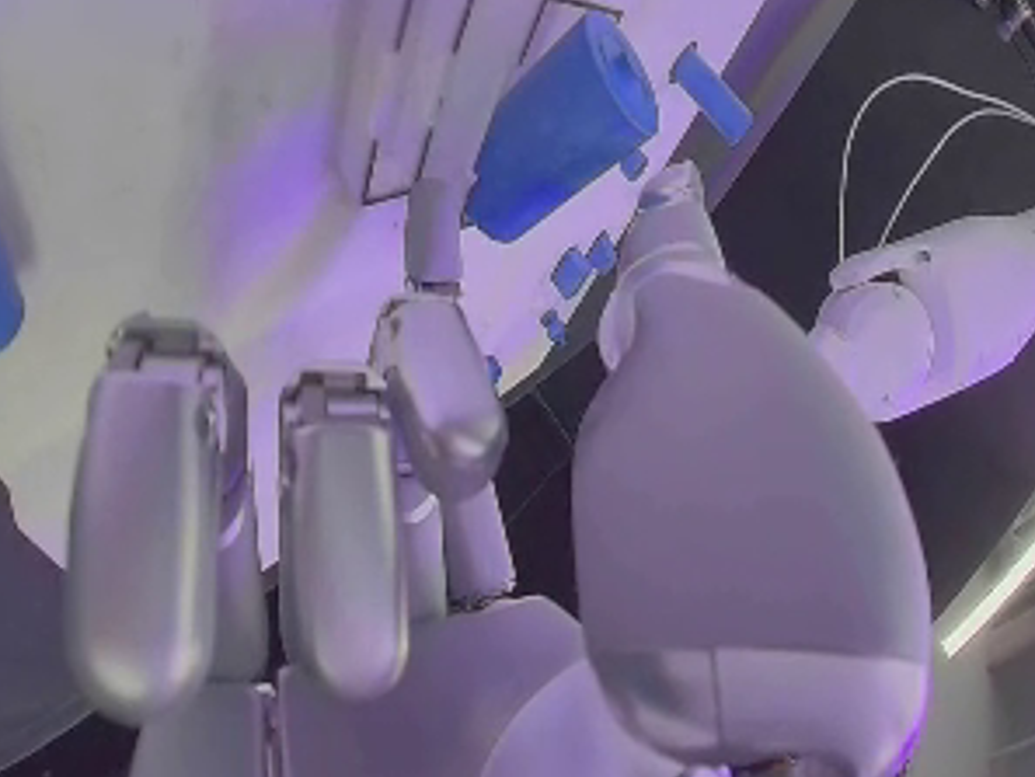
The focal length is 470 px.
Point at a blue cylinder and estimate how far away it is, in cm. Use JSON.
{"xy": [562, 123], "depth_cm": 11.5}
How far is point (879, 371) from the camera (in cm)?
28.5
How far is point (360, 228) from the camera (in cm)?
14.3
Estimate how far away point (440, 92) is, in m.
0.111
